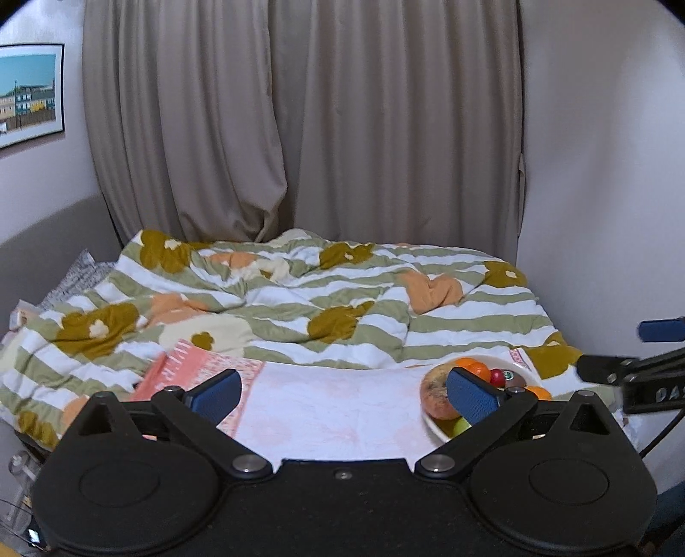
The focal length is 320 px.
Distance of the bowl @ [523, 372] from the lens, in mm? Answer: 437 mm
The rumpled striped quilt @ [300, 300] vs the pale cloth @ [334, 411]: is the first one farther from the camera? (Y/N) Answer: Y
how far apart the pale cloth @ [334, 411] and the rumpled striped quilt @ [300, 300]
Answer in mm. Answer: 595 mm
